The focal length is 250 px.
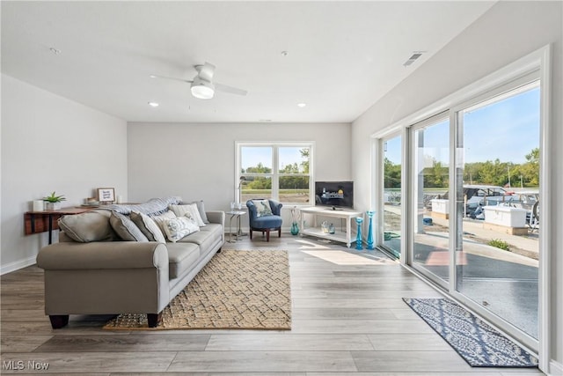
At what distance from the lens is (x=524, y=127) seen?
1.88 m

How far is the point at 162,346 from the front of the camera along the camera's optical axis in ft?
6.06

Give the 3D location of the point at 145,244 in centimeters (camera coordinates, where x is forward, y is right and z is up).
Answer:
(206, -112, -46)

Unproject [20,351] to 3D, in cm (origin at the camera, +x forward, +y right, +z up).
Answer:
(179, -187, -117)

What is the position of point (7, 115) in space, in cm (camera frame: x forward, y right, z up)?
(328, -361, 95)

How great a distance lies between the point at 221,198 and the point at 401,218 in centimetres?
393

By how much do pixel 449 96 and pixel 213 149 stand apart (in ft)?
15.4

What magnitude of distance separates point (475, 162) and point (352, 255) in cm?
230

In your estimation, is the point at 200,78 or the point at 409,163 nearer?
the point at 200,78

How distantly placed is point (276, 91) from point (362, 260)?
2901 millimetres

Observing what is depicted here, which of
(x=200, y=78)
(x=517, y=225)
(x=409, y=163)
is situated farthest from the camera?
(x=409, y=163)

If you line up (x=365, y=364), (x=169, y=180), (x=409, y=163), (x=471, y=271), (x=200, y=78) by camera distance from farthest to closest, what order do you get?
(x=169, y=180) > (x=409, y=163) > (x=200, y=78) > (x=471, y=271) > (x=365, y=364)

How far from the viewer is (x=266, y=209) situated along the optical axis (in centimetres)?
548

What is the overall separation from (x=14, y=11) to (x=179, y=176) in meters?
4.02

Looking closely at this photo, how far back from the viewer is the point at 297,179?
612 cm

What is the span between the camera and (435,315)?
2238 mm

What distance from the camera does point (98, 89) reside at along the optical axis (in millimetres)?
3730

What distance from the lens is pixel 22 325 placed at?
82.7 inches

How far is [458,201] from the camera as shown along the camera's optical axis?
249 cm

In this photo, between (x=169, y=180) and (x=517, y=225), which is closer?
(x=517, y=225)

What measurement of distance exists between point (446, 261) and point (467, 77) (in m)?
1.93

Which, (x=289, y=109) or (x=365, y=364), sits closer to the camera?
(x=365, y=364)

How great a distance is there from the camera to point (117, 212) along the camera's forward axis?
2.43 meters
